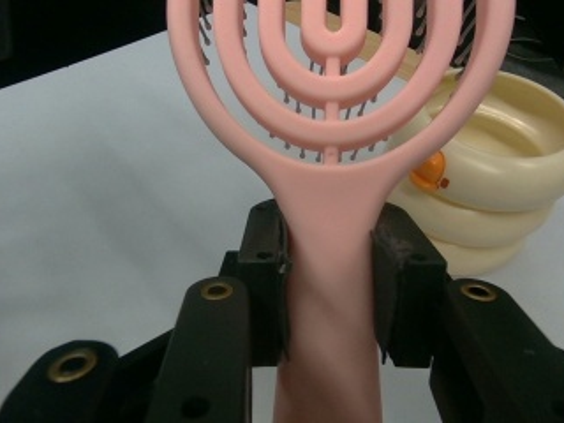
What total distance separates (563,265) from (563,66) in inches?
59.89

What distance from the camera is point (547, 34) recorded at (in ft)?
5.01

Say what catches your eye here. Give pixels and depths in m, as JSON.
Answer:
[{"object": "brush", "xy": [335, 80], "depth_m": 0.070}]

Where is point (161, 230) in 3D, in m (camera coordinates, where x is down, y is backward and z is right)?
(0.013, -0.274, -0.086)

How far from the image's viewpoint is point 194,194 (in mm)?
296

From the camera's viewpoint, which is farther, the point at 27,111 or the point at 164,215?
the point at 27,111

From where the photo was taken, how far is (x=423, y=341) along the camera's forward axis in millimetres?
68

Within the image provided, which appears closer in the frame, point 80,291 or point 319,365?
point 319,365

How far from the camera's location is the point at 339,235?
2.96 inches

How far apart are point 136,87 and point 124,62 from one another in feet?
0.18

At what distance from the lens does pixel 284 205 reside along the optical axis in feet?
0.25

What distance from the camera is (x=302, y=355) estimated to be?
0.251 feet

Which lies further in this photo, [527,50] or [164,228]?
[527,50]

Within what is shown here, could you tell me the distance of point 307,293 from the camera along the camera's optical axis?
76 millimetres

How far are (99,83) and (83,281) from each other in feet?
0.77

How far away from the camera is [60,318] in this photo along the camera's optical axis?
0.760ft

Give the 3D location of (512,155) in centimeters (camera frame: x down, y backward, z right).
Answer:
(-3.5, -23.7, 14.4)

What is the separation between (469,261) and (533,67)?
5.770ft
